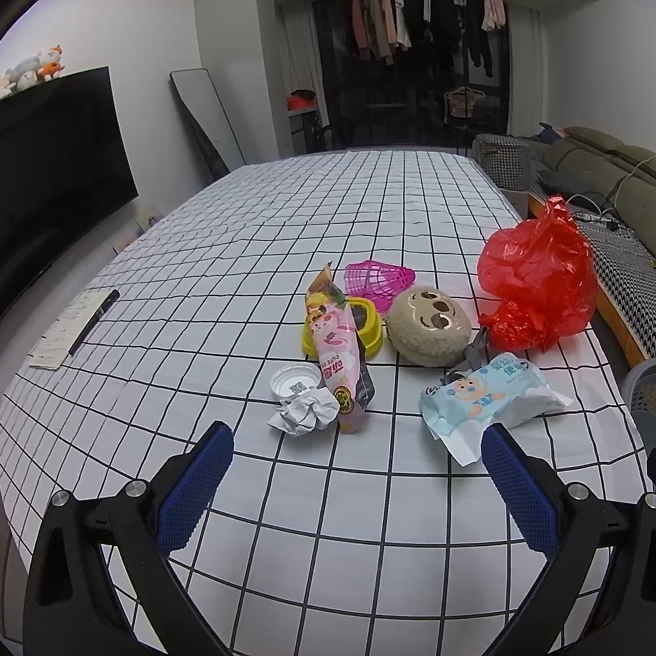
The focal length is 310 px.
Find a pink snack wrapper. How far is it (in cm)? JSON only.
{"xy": [339, 347], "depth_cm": 21.5}
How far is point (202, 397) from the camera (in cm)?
24.0
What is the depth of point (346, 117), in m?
2.940
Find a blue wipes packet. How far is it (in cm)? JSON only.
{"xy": [507, 392], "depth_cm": 17.7}
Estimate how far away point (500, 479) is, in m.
0.092
